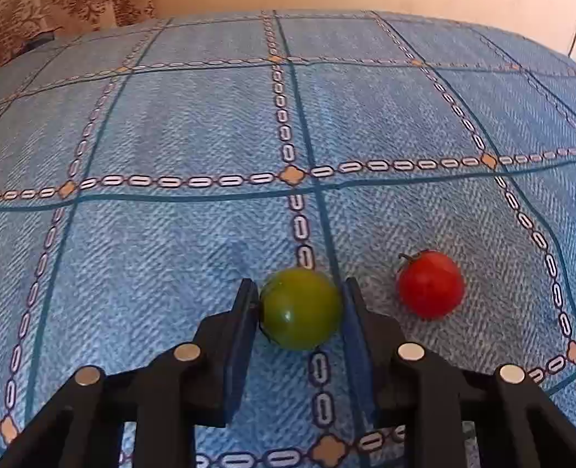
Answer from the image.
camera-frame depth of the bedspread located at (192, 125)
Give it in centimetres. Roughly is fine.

Estimated at 19 centimetres.

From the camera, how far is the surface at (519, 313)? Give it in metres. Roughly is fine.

About 0.13 metres from the camera.

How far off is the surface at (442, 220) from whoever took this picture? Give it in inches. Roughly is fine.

Somewhere near 6 inches.

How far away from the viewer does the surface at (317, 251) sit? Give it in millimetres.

Depth: 148 millimetres.

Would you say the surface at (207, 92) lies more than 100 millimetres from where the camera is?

yes

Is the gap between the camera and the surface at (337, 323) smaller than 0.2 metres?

yes

